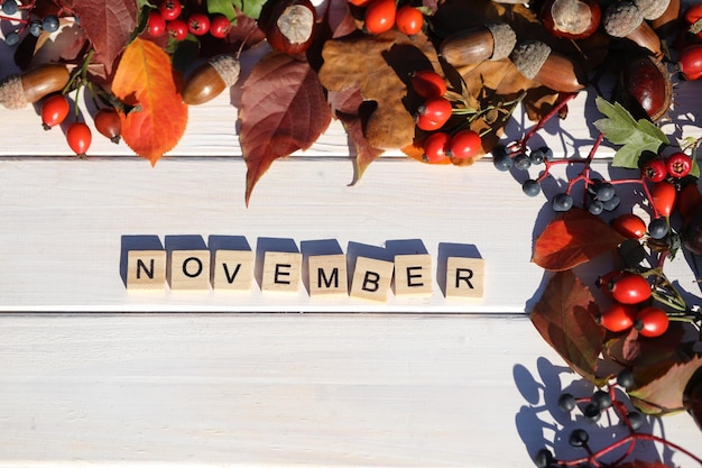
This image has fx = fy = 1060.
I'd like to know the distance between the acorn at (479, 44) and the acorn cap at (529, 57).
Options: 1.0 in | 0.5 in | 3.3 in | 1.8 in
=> 1.0 in
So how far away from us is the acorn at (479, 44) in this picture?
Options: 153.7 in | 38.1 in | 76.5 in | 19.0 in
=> 19.0 in
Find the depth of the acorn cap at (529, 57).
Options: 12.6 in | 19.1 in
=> 19.1 in
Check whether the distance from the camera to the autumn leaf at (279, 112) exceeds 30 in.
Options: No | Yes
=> No
